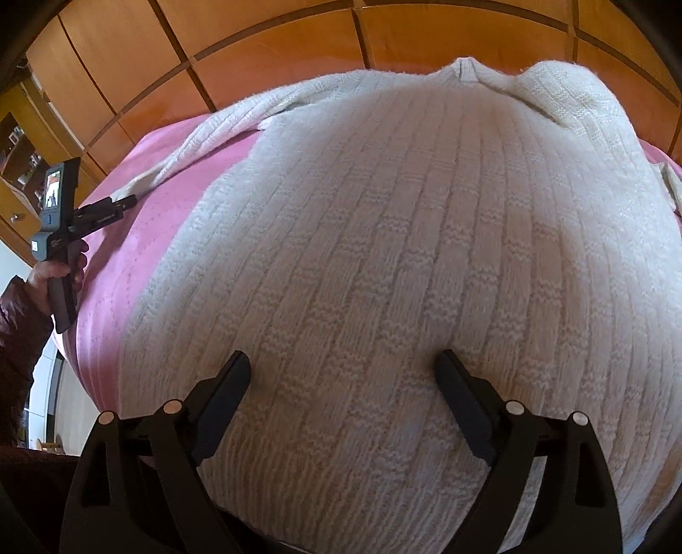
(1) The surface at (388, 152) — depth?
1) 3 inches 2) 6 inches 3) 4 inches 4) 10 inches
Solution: 2
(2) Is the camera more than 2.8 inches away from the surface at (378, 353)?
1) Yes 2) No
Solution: 1
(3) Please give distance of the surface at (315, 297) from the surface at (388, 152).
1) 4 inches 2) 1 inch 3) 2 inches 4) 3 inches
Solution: 1
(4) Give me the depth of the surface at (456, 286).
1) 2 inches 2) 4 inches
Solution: 2
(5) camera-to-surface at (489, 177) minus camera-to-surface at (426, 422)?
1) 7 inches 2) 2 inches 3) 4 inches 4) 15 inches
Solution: 2
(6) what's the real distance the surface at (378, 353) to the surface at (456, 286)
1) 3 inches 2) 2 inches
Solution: 2
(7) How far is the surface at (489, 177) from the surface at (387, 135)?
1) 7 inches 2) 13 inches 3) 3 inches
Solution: 3
